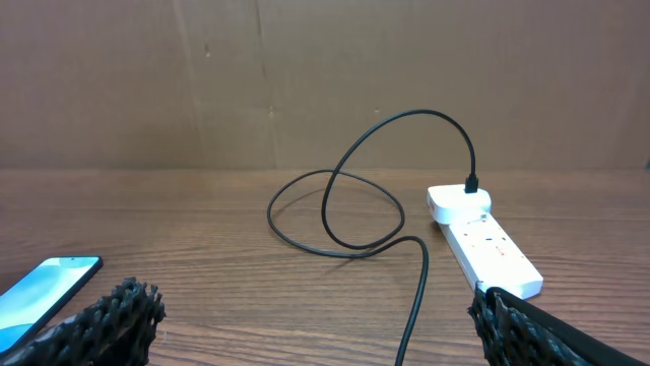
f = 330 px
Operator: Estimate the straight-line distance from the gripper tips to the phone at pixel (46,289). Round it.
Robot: 41 cm
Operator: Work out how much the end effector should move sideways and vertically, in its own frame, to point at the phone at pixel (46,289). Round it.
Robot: 31 cm to the left / 19 cm down
